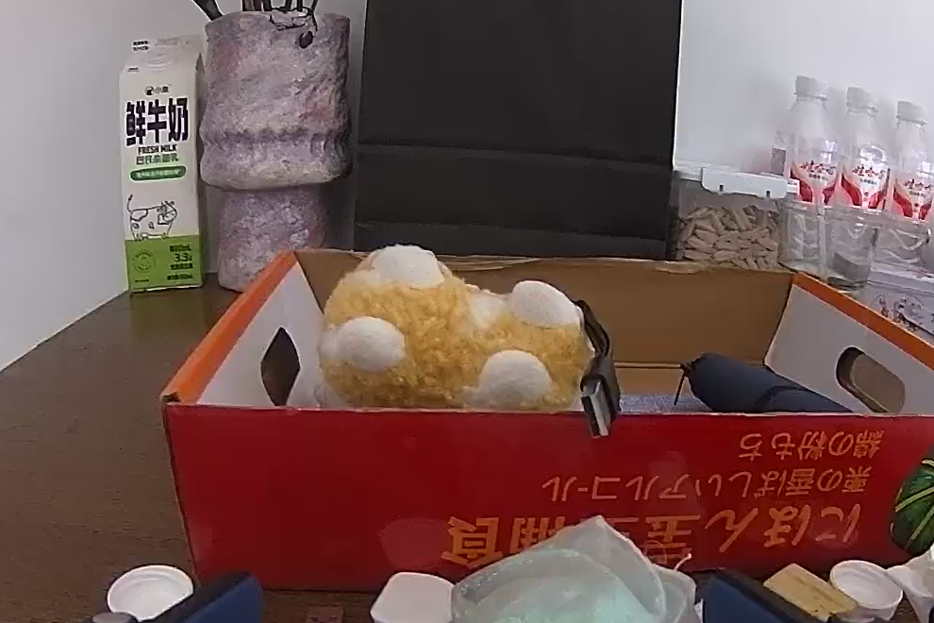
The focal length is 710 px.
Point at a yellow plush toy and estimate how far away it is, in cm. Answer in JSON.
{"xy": [408, 335], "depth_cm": 23.7}
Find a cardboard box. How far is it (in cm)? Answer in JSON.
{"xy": [292, 493], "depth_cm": 21.1}
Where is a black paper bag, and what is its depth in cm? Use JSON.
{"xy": [518, 96], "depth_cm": 51.6}
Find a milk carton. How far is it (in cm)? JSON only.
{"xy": [161, 203], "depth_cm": 56.0}
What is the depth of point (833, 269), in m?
0.545
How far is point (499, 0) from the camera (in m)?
0.490
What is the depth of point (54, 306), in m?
0.691
